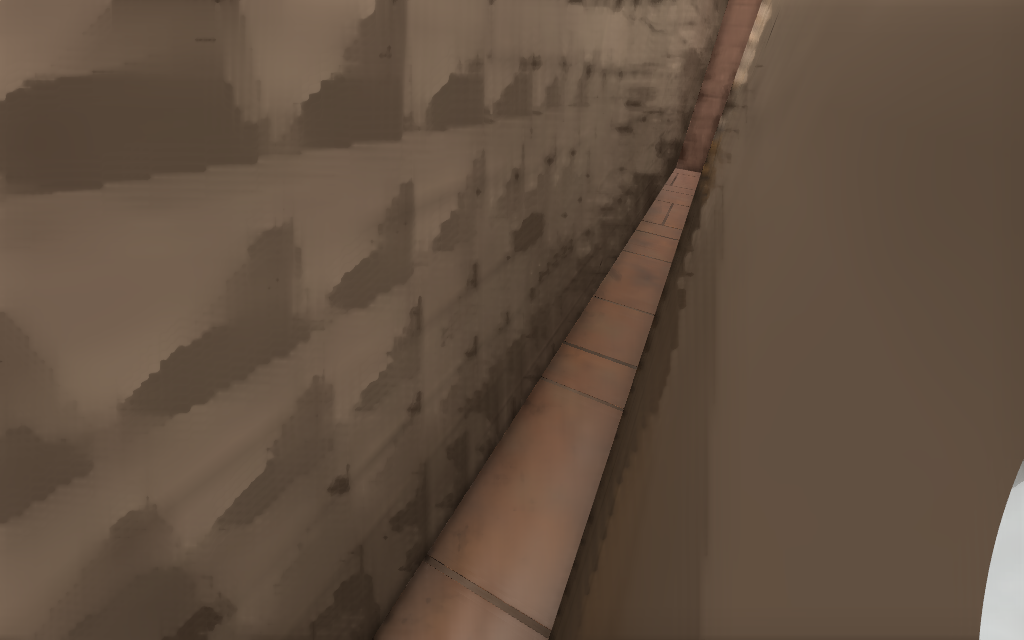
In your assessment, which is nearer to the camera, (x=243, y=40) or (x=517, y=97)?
(x=243, y=40)

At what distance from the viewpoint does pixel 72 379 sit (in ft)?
0.353

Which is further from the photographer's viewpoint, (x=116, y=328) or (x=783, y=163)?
(x=116, y=328)

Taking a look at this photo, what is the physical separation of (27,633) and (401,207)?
7.91 inches

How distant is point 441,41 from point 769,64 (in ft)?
0.493

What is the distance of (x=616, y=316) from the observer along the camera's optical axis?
34.72 inches

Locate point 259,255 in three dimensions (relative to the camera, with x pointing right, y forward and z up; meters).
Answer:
(-0.095, 0.145, 0.024)

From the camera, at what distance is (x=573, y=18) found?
1.087 ft

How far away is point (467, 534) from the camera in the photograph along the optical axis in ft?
1.484

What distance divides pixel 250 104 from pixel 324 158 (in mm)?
33

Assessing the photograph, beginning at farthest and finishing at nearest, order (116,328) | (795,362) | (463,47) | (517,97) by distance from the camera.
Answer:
1. (517,97)
2. (463,47)
3. (116,328)
4. (795,362)

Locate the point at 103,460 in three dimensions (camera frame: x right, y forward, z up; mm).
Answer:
(-128, 120, -44)

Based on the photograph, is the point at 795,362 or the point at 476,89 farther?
the point at 476,89

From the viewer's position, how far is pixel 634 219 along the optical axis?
1238mm

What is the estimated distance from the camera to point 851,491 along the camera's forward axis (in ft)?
0.062

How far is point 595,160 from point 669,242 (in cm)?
85.8

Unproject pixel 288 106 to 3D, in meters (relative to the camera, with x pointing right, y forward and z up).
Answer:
(-0.080, 0.137, 0.076)

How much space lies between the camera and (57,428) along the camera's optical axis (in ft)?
0.354

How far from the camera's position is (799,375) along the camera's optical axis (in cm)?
2.9

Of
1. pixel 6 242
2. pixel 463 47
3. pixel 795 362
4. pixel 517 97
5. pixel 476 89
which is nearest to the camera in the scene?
pixel 795 362

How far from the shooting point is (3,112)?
0.083m

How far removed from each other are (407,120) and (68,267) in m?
0.141
